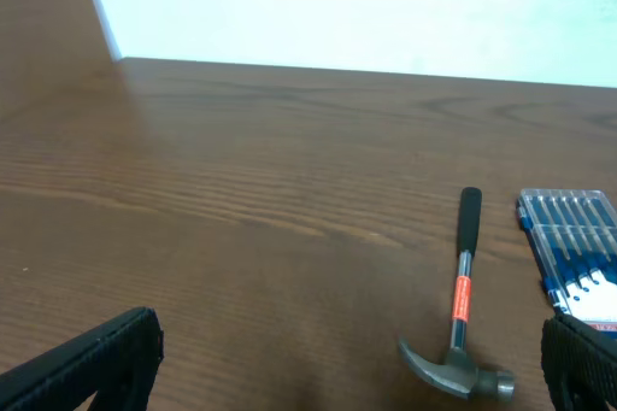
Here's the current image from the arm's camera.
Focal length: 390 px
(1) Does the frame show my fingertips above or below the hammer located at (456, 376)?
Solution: above
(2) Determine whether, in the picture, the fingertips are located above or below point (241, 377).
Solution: above
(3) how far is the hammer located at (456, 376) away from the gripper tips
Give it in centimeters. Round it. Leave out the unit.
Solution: 14
